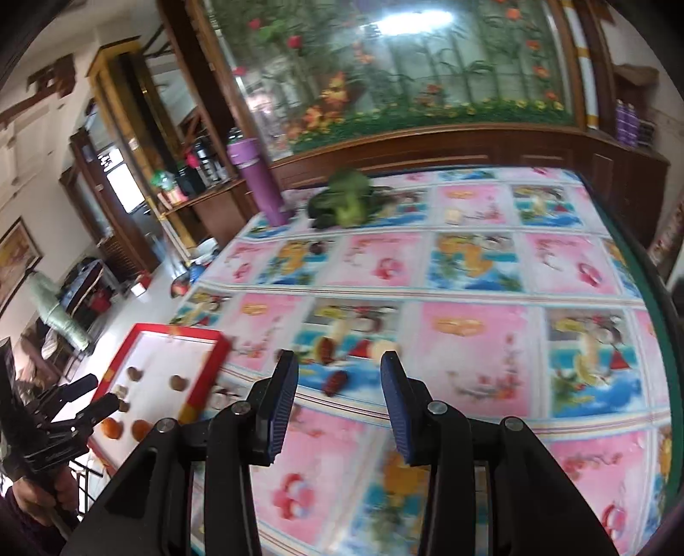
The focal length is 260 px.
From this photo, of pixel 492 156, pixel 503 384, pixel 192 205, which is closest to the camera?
pixel 503 384

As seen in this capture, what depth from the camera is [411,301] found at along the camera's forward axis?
302 mm

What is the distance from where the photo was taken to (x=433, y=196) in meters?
0.460

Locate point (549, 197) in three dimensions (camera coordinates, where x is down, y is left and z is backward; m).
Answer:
(-0.166, -0.384, -0.343)

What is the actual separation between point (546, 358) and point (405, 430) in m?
0.217

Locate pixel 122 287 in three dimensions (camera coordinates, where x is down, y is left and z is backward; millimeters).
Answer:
(-32, 3327, -3047)

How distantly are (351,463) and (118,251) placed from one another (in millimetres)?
4450

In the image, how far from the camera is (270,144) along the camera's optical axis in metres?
1.376

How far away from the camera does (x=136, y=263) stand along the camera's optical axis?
3.017 metres

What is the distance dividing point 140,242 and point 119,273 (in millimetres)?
885

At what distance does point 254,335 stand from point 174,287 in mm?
2352

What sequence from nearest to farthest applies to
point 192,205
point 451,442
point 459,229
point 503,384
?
1. point 451,442
2. point 503,384
3. point 459,229
4. point 192,205

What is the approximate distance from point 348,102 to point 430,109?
41.4 centimetres

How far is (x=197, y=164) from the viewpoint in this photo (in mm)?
1570

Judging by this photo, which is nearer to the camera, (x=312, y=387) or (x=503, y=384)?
(x=503, y=384)

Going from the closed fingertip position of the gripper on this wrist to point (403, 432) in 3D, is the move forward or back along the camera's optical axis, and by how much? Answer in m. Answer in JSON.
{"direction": "back", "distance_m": 0.057}

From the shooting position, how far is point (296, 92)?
1.099 meters

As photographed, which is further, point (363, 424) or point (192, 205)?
point (192, 205)

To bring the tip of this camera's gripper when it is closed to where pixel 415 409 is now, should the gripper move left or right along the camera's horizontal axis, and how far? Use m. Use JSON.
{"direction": "right", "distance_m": 0.024}

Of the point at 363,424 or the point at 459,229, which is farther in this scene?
the point at 459,229

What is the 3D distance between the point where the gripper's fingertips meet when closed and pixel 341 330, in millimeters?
178

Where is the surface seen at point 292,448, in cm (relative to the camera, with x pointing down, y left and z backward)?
(15.1, 4.4, -21.4)

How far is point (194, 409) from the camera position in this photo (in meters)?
0.261

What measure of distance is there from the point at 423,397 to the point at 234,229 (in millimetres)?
1785

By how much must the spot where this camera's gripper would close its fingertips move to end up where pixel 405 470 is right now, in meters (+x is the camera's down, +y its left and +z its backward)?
(0.110, -0.052, -0.043)

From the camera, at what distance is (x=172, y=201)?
66.67 inches

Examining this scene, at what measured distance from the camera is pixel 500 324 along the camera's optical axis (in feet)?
0.780
